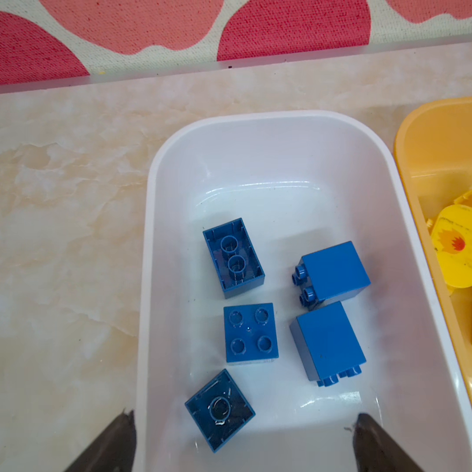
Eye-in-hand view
(1) How far to the left or right of where the gripper is pointing is the blue brick @ x=219, y=408?
Solution: 14 mm left
(2) What distance is the white container @ x=295, y=171 from the robot's fingertips?
Solution: 205 mm
(3) find the forward offset of the blue brick @ x=219, y=408 from the fingertips along the gripper's pointing direction
Solution: 65 mm
